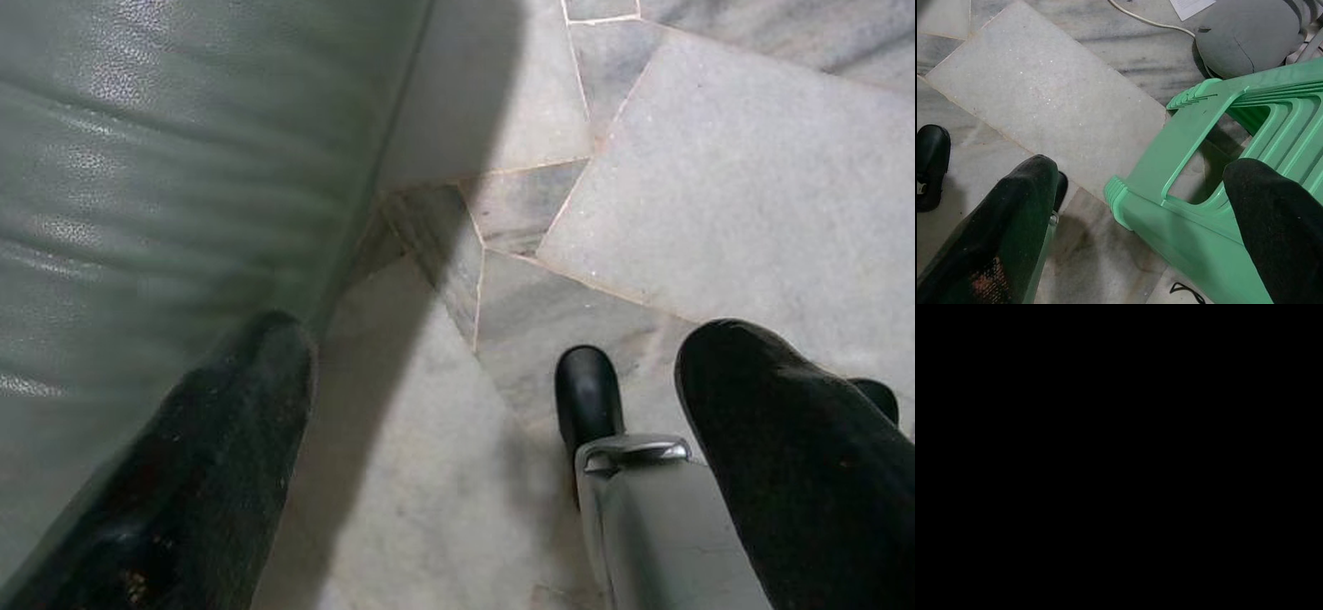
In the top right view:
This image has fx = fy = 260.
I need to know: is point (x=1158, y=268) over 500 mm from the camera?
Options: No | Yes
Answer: Yes
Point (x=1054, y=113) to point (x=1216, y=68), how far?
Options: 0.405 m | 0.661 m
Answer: 0.405 m
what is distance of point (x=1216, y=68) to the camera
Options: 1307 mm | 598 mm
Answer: 598 mm
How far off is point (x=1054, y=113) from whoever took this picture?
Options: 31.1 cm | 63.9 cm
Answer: 63.9 cm
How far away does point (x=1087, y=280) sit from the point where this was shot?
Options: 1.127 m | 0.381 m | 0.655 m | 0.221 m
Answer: 0.655 m
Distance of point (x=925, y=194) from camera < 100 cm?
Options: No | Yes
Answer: Yes
